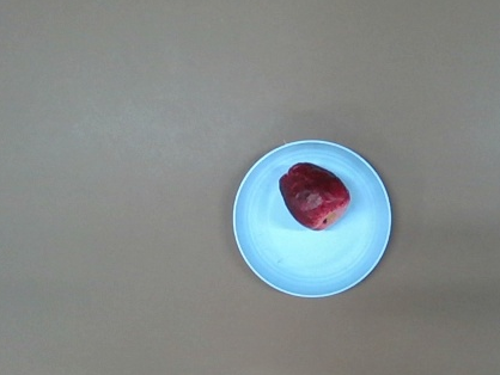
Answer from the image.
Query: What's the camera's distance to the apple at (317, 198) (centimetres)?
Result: Measured from the camera, the apple at (317, 198) is 53.4 centimetres away.
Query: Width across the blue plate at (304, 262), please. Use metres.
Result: From the image, the width of the blue plate at (304, 262) is estimated at 0.198 metres.
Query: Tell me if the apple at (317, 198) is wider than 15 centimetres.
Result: no
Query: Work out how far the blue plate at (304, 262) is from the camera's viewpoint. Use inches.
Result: Relative to the camera, the blue plate at (304, 262) sits at a depth of 24.1 inches.
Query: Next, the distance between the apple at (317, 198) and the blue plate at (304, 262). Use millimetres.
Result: Straight-line distance, the apple at (317, 198) to the blue plate at (304, 262): 110 millimetres.
